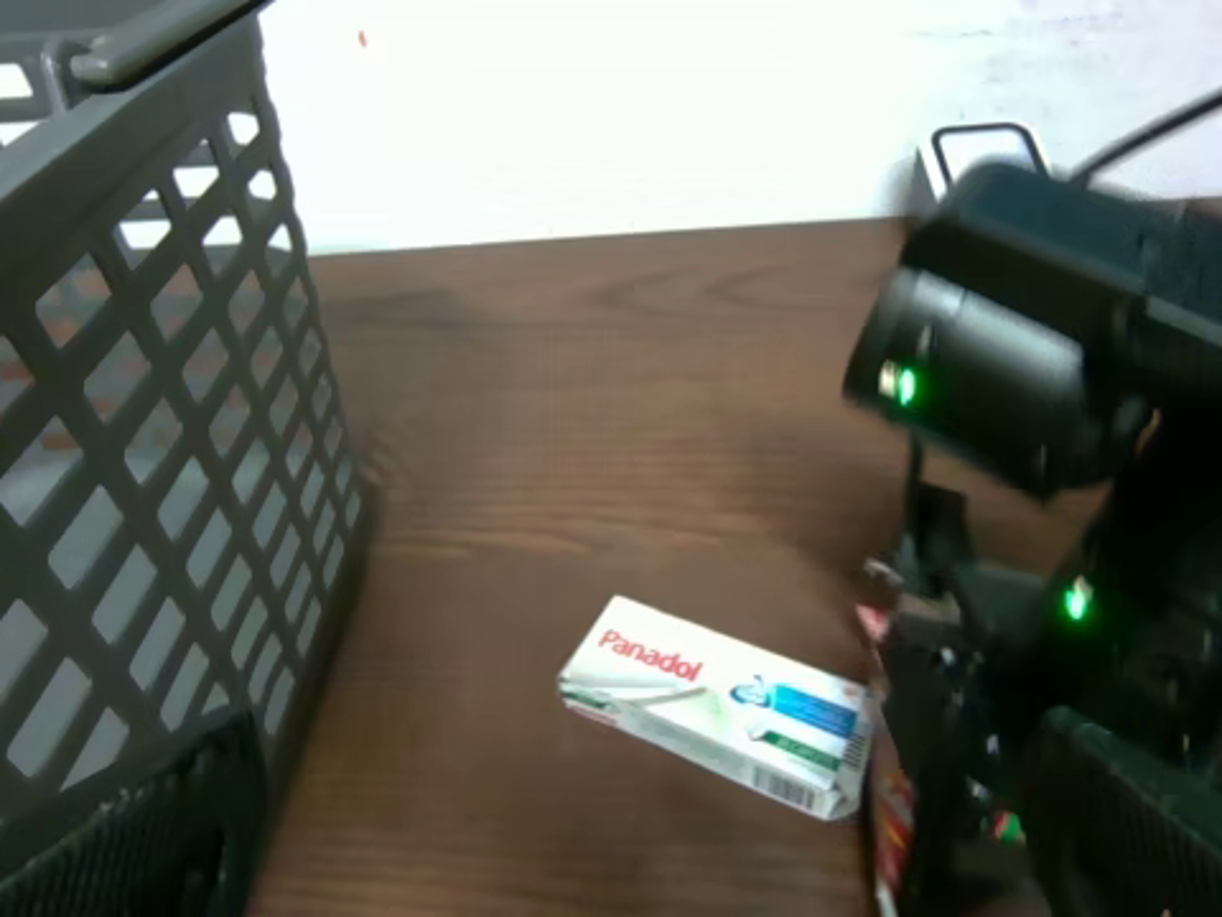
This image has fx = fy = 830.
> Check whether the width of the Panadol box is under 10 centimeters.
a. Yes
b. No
a
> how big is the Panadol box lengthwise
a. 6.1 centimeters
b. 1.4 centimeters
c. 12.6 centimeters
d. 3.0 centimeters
c
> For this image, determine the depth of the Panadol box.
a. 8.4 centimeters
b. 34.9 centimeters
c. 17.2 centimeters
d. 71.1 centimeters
b
